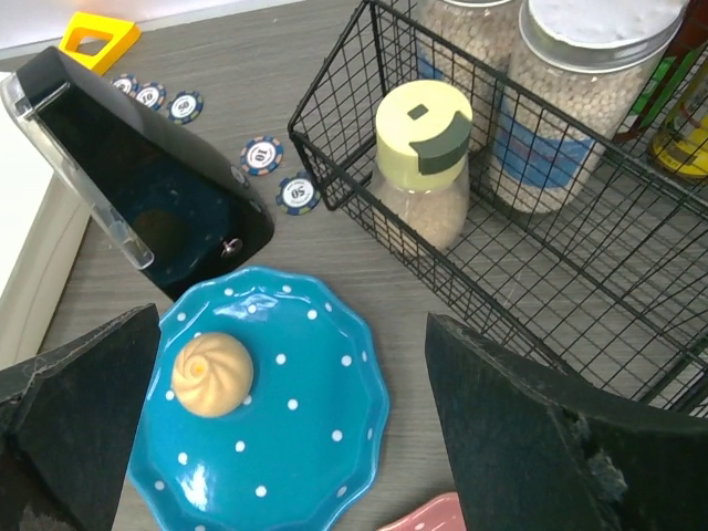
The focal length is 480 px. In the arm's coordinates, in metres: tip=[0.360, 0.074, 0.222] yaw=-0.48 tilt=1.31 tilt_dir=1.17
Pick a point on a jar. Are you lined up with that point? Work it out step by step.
Jar: at (425, 113)
Where the gripper would land if it went straight down: (374, 404)
Error right in the image: about 0.050 m
Error up in the image: about 0.120 m
Image right, in the arm's axes = (cos(yaw), sin(yaw)) = (cos(-0.48), sin(-0.48)) = (0.887, -0.462)
Image up, in the arm's axes = (-sin(yaw), cos(yaw)) = (0.462, 0.887)
Move = error right * image right + error up * image up = 0.050 * (0.887, -0.462) + 0.120 * (0.462, 0.887) = (0.100, 0.083) m
New position = tip + move = (0.360, 0.074) + (0.100, 0.083) = (0.460, 0.157) m
Distance to move = sqrt(0.100^2 + 0.083^2) = 0.130 m
Lined up (within 0.02 m)? 0.130 >= 0.02, so no
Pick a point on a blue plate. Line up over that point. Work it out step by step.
Blue plate: at (268, 467)
Where the gripper would land if it went straight down: (374, 404)
Error right in the image: about -0.076 m
Error up in the image: about -0.038 m
Image right, in the arm's axes = (cos(yaw), sin(yaw)) = (cos(-0.48), sin(-0.48)) = (0.887, -0.462)
Image up, in the arm's axes = (-sin(yaw), cos(yaw)) = (0.462, 0.887)
Move = error right * image right + error up * image up = -0.076 * (0.887, -0.462) + (-0.038) * (0.462, 0.887) = (-0.085, 0.001) m
New position = tip + move = (0.360, 0.074) + (-0.085, 0.001) = (0.275, 0.075) m
Distance to move = sqrt((-0.085)^2 + 0.001^2) = 0.085 m
Lined up before moving (within 0.02 m)? 0.085 >= 0.02, so no
